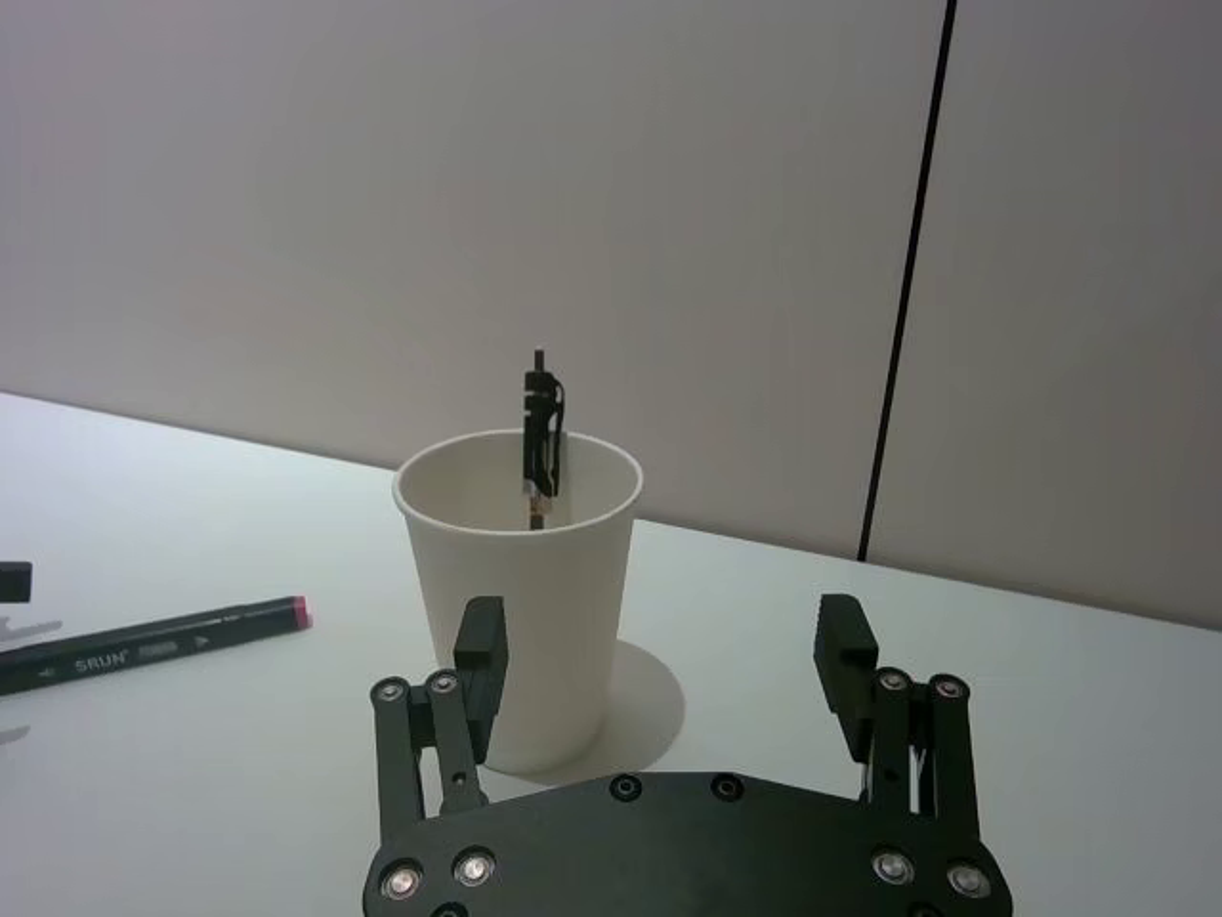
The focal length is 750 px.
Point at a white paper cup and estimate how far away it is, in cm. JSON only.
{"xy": [558, 574], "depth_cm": 24.1}
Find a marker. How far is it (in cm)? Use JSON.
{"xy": [125, 648], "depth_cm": 33.4}
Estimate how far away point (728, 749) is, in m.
0.301
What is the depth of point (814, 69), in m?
0.353
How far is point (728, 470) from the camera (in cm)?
45.0
